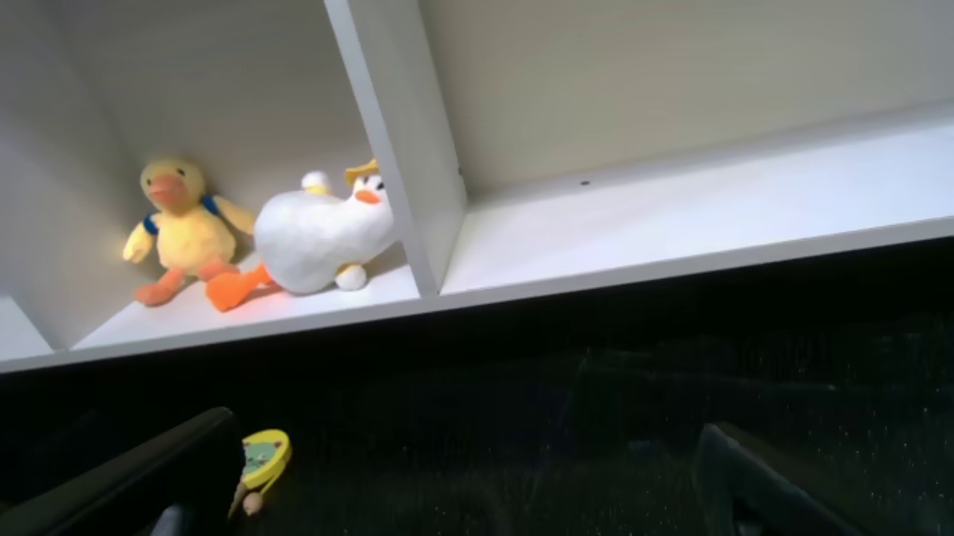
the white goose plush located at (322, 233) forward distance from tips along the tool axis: 238 mm
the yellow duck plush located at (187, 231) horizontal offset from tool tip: Left by 265 mm
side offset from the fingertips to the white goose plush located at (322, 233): Left by 111 mm
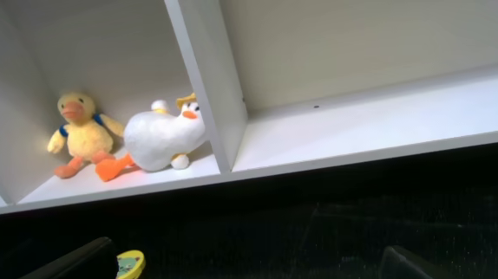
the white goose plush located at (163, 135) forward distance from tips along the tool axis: 238 mm
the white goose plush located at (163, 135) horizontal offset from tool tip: Left by 111 mm
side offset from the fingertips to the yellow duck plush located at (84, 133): Left by 266 mm
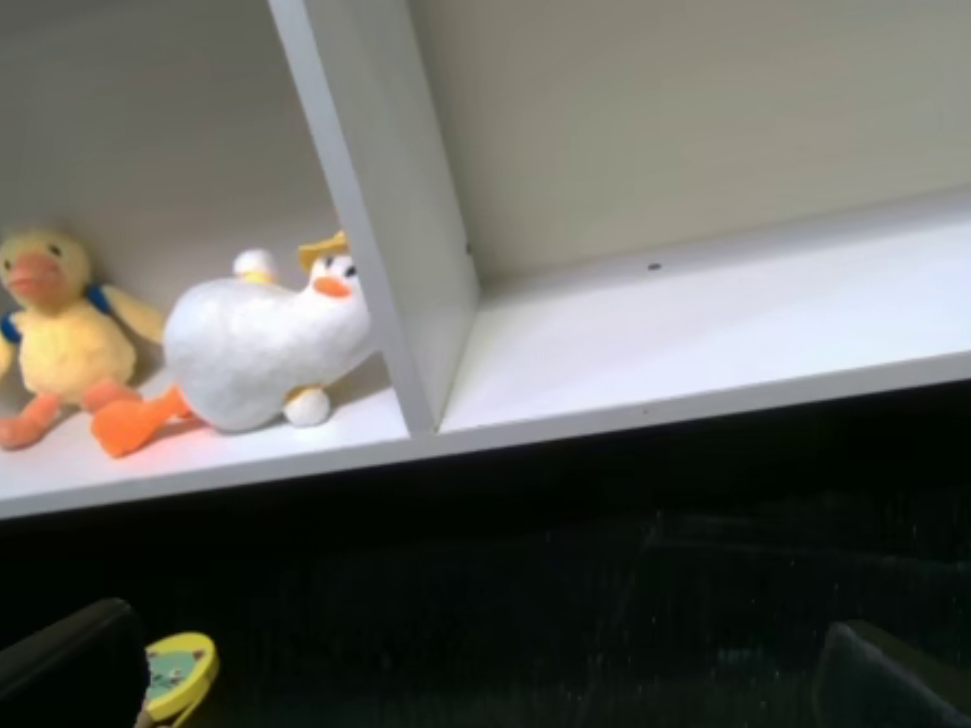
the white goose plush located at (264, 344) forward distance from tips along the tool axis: 237 mm
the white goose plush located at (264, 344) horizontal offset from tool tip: Left by 111 mm
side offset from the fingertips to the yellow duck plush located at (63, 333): Left by 266 mm
